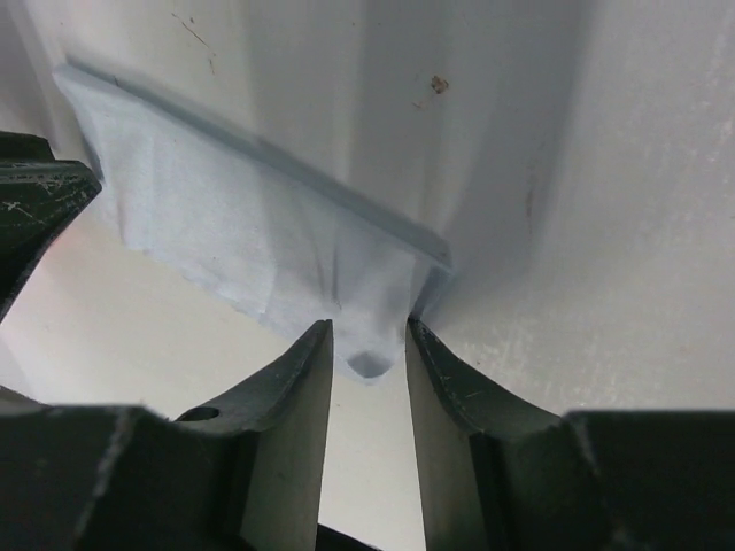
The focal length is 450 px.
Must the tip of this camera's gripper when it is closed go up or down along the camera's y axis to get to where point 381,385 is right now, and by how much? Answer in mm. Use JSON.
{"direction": "down", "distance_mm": 25}

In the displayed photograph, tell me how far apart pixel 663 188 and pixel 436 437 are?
0.259 ft

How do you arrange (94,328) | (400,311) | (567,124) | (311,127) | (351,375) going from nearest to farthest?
(567,124) → (311,127) → (400,311) → (351,375) → (94,328)

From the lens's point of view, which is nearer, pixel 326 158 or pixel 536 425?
pixel 536 425

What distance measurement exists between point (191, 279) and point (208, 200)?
0.145ft

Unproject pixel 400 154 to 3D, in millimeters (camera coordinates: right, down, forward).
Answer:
(7, -34, 122)

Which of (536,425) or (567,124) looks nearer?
(536,425)

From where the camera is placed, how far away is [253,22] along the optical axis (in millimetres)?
118

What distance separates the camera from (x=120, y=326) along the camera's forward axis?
233 mm

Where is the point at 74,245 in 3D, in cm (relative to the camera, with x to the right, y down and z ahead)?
(-14.0, -1.6, 20.8)

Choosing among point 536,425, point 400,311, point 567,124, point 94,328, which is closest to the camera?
point 536,425

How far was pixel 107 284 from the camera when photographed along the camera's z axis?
0.216 m

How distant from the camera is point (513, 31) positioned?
0.319 ft

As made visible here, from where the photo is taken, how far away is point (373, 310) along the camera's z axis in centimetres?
15.7

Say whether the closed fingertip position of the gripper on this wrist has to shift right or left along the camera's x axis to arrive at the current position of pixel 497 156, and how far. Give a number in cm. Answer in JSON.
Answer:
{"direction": "right", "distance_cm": 3.3}

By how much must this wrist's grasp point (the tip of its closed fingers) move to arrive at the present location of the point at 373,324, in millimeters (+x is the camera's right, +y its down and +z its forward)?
(2, -1, 11)

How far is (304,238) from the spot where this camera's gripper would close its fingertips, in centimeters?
3.7

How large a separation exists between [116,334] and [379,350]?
158 millimetres

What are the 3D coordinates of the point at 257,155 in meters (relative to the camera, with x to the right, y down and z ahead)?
(-0.036, -0.039, 0.141)

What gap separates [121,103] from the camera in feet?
0.494

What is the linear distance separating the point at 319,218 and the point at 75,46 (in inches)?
3.87

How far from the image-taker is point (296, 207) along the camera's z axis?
14.6cm

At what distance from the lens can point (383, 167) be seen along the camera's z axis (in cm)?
12.7

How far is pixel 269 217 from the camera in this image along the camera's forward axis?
15.2cm

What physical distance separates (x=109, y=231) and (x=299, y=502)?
165mm

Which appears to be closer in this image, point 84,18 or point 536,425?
point 536,425

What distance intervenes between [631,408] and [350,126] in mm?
120
